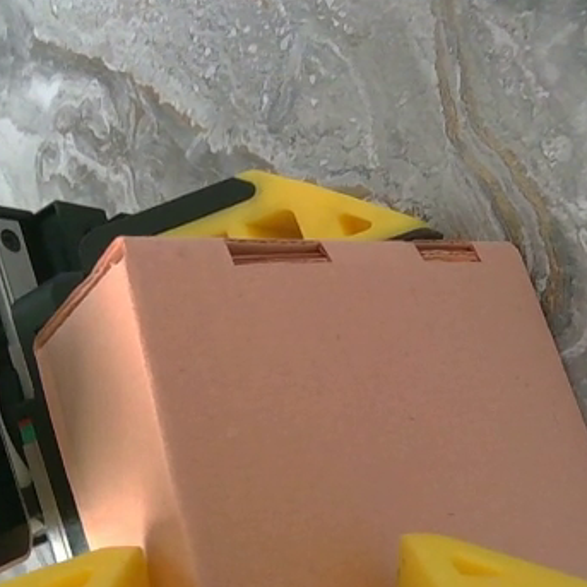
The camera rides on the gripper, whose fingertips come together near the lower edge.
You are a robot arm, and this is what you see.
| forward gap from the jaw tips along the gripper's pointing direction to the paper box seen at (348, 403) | 0.7 in |
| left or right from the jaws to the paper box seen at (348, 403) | Right |
